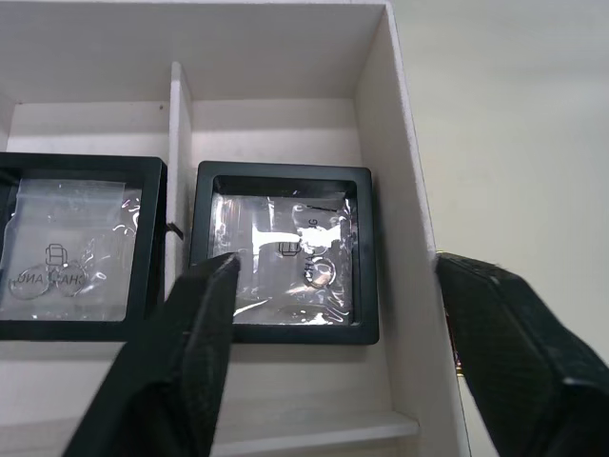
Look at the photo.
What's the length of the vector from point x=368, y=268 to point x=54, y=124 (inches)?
roughly 5.7 inches

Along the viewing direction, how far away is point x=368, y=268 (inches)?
That's 5.2 inches.

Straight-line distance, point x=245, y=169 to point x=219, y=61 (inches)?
Roughly 1.9 inches in a straight line.

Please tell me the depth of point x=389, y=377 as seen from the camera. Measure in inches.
5.5 inches, roughly.

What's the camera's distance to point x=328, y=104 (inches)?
Roughly 6.8 inches from the viewpoint.

